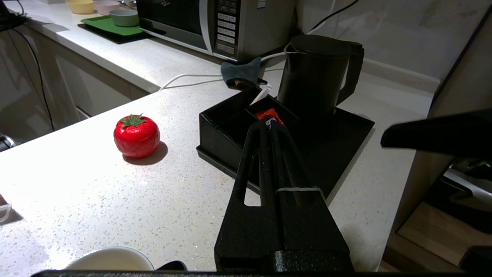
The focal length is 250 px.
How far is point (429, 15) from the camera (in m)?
0.714
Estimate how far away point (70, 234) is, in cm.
32.6
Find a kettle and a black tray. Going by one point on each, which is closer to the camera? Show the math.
Kettle: pixel (320, 55), depth ≈ 42.6 cm
Black tray: pixel (328, 141), depth ≈ 52.8 cm
Depths: 42.6 < 52.8
Answer: kettle
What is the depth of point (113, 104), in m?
0.949
